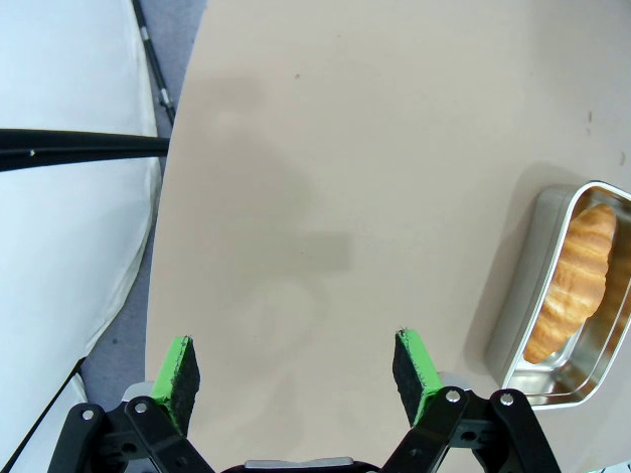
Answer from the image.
Query: distance from camera to the point at (266, 408) in cm? Reply in plain English.
Result: Depth: 29 centimeters.
Query: What distance separates the point at (39, 295) from the camera in cm? Reply in plain English.
Result: I'd say 71 centimeters.
Query: Say whether the point at (36, 302) sits closer to the lens than the point at (615, 258) does.
Result: no
Query: Checking: how far is the point at (39, 295) from the point at (266, 408) in cm? Reply in plain English.
Result: 77 centimeters
Query: How far is the point at (13, 337) from me, looking through this camera in cm? Reply in plain English.
Result: The camera is 65 centimeters from the point at (13, 337).
Query: Distance of the point at (146, 49) from the lens in cm? Reply in plain English.
Result: The depth is 104 centimeters.
Query: Length of the straight line joining the point at (434, 147) and the point at (146, 49) in cm? Reply in plain English.
Result: That's roughly 119 centimeters.
Query: From the camera's point of view, is the point at (434, 147) more than 10 centimeters away?
Result: yes
